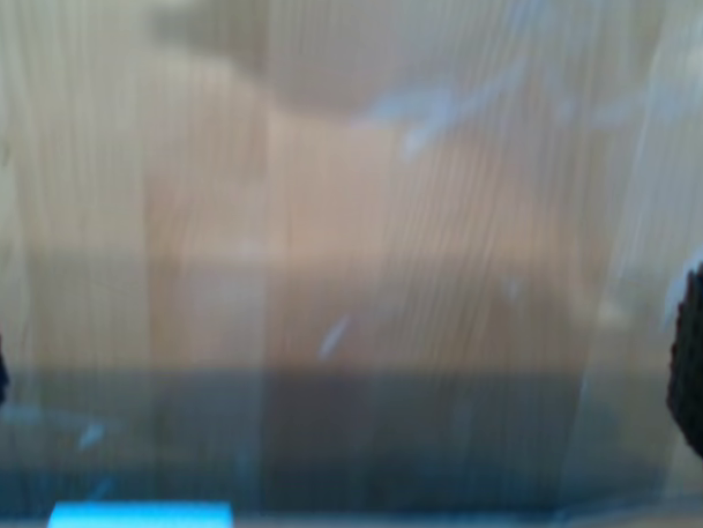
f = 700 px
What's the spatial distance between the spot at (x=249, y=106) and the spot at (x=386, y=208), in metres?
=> 0.063
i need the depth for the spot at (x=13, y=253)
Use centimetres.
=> 26.9
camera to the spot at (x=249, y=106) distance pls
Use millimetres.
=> 252
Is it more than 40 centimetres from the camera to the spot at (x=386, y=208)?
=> no
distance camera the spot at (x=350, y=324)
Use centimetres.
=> 28.5
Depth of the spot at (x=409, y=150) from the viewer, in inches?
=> 10.2
